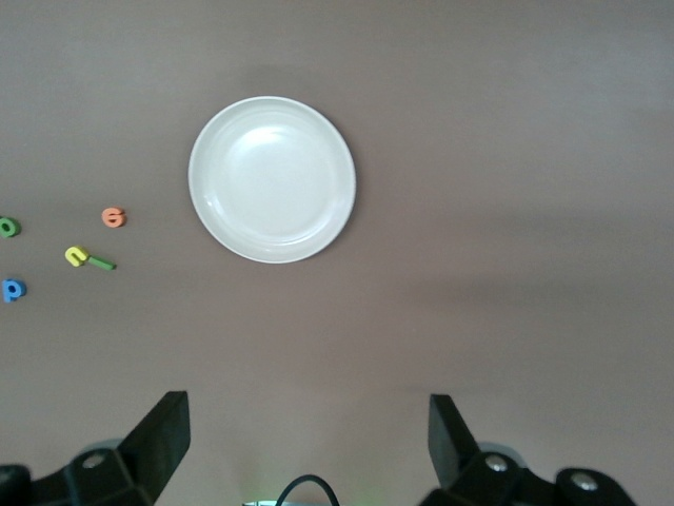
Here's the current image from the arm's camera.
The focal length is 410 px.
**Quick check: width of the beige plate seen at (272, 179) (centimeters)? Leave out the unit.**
20.1

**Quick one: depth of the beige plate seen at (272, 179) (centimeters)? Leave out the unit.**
50.5

